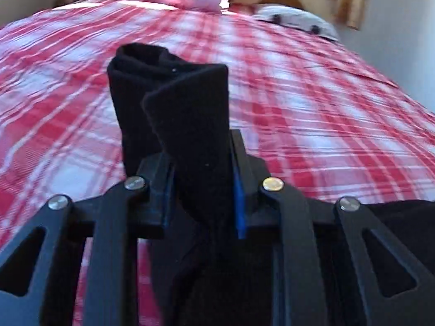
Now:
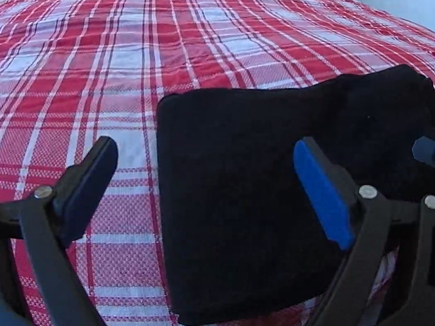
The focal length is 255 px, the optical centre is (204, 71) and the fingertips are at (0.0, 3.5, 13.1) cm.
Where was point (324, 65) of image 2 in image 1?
[384, 175]
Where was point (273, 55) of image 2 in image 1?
[346, 158]
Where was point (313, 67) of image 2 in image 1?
[376, 176]
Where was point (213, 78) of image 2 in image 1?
[300, 172]
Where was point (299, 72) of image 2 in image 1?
[366, 179]
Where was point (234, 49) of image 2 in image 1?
[315, 146]
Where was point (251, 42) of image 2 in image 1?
[328, 140]
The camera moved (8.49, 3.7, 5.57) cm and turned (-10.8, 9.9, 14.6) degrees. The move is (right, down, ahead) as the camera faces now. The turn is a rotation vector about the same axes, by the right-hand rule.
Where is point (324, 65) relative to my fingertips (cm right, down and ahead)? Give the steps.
In image 1: (384, 175)
Lens distortion: too large to triangulate
Estimated depth ≈ 28.9 cm
Right of the camera ≈ 14.8 cm
Down from the camera ≈ -0.7 cm
Offset = (right, down, depth) - fingertips = (14.8, -0.7, 28.9) - (0.0, 3.5, 13.1) = (14.8, -4.2, 15.8) cm
Would closing now pinch that exact spot? no
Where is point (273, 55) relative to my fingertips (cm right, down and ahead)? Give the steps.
In image 1: (346, 158)
Lens distortion: too large to triangulate
Estimated depth ≈ 32.1 cm
Right of the camera ≈ 9.0 cm
Down from the camera ≈ -2.1 cm
Offset = (right, down, depth) - fingertips = (9.0, -2.1, 32.1) - (0.0, 3.5, 13.1) = (9.0, -5.6, 19.0) cm
Would closing now pinch that exact spot? no
